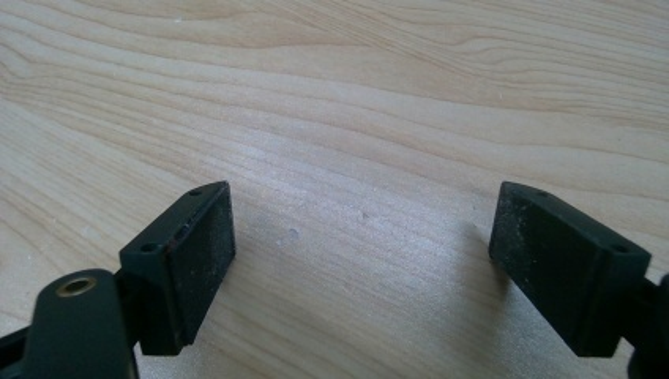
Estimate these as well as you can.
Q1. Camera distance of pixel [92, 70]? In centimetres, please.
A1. about 13.7 centimetres

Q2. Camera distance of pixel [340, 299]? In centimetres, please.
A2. about 9.7 centimetres

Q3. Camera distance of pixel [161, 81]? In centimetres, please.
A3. about 13.5 centimetres

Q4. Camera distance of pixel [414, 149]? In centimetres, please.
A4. about 12.0 centimetres

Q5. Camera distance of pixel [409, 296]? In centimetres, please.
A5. about 9.8 centimetres

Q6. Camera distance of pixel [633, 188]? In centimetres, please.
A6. about 11.3 centimetres

